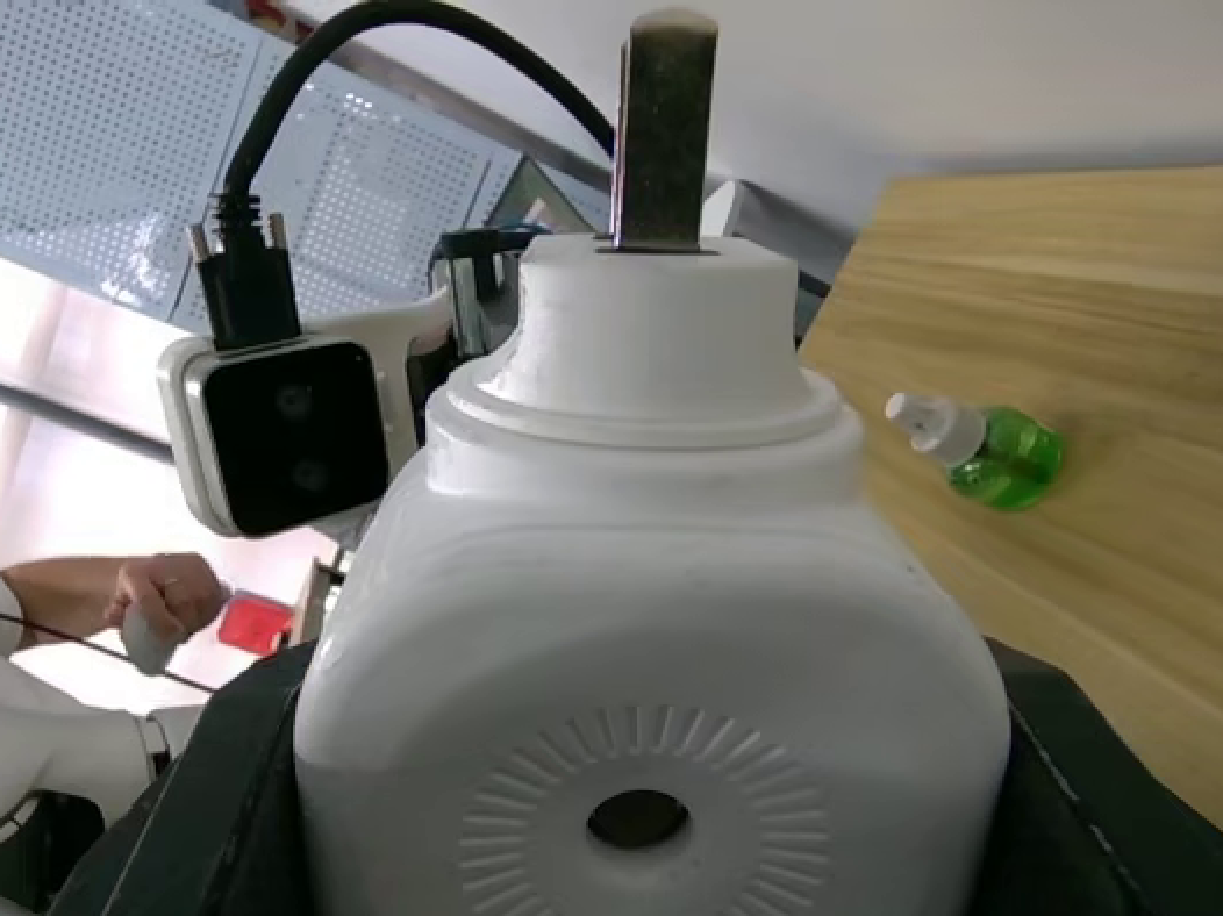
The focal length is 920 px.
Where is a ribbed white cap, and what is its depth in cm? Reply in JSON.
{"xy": [947, 431], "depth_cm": 39.7}
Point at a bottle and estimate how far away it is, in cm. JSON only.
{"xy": [998, 454], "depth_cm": 40.1}
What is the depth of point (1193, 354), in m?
0.370
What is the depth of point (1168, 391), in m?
0.374
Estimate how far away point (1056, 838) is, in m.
0.065
